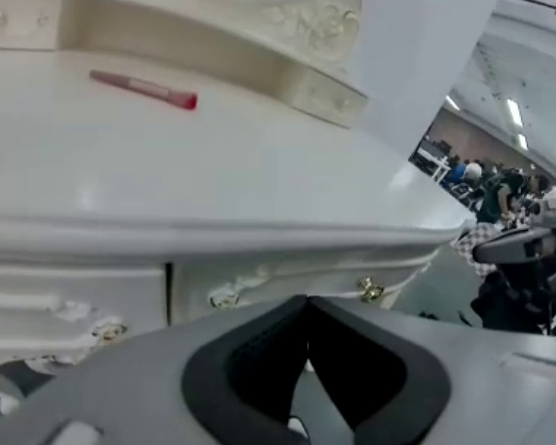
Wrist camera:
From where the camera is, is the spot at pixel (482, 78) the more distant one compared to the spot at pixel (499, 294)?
Yes.
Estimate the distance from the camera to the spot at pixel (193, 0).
Around 25cm.
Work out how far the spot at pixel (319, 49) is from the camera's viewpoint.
Around 38cm.
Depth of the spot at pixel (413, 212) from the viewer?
Around 21cm.
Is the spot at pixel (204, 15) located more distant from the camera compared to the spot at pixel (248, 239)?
Yes.
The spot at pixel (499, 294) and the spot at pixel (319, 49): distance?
Around 115cm.
